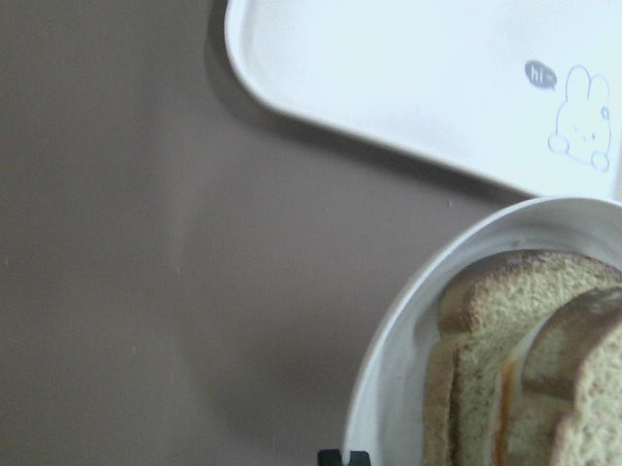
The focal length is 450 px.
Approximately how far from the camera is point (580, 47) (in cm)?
30.9

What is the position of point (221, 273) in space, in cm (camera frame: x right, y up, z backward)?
(-4.4, -1.9, -22.2)

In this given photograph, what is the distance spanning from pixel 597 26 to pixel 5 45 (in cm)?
35.9

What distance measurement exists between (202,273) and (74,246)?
0.187ft

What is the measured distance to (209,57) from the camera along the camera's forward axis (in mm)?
217

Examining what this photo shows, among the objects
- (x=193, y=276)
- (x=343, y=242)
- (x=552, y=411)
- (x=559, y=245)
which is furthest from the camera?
(x=343, y=242)

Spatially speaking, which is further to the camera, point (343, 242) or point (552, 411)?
point (343, 242)

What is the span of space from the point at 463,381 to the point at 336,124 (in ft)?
0.476

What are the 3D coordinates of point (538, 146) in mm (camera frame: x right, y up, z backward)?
(149, 59, -296)

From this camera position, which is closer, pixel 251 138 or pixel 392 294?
pixel 251 138

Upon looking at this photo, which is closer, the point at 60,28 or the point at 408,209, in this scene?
the point at 60,28

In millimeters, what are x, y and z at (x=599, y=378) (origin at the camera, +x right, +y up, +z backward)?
(76, -38, -118)

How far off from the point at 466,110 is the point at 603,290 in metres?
0.160

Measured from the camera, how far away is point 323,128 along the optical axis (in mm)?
241

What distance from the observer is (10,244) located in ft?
0.619

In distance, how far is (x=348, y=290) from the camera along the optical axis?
249 millimetres

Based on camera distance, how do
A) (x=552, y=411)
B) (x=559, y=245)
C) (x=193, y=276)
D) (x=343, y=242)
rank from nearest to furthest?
1. (x=552, y=411)
2. (x=559, y=245)
3. (x=193, y=276)
4. (x=343, y=242)

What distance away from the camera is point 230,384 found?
22.5 cm

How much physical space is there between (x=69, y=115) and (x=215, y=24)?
3.15 inches

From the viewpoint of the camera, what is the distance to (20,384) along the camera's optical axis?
191mm

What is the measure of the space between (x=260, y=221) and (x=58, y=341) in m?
0.105

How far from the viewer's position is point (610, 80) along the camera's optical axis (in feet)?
1.053

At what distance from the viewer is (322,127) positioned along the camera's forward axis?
24.1 cm
